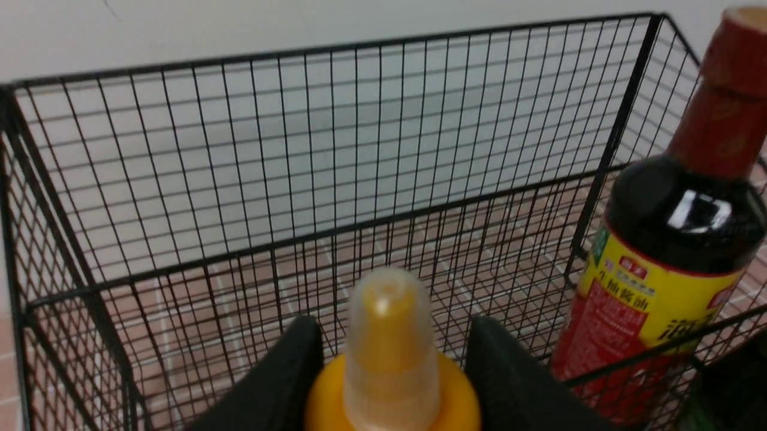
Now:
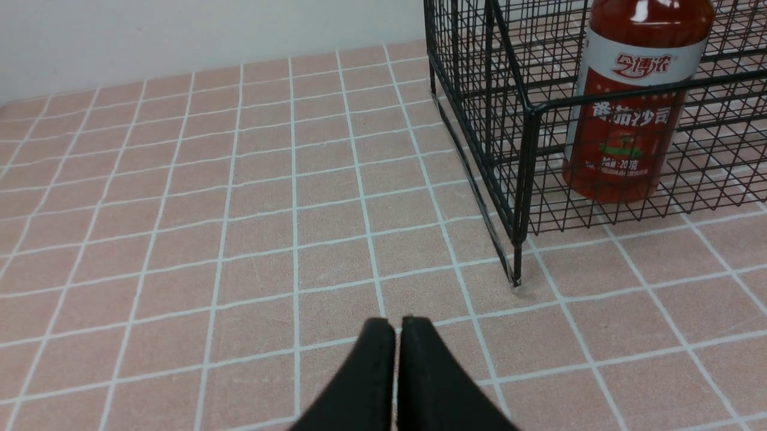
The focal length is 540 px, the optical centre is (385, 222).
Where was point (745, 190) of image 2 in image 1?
out of view
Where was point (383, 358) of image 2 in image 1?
on the gripper
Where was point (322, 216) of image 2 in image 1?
out of view
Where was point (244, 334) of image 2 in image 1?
out of view
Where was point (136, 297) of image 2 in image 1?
out of view
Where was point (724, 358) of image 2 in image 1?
out of view
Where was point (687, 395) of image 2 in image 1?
out of view
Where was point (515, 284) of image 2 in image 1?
out of view
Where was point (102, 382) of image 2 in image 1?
out of view
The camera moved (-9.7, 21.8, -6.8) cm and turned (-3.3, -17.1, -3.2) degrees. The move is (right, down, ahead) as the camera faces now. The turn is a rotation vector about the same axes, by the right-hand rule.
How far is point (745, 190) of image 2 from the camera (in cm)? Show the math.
In image 1: out of view, so can't triangulate
Depth ≈ 33.6 cm
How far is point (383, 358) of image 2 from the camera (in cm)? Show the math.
In image 1: it moves with the camera, so can't triangulate
Depth ≈ 9.4 cm
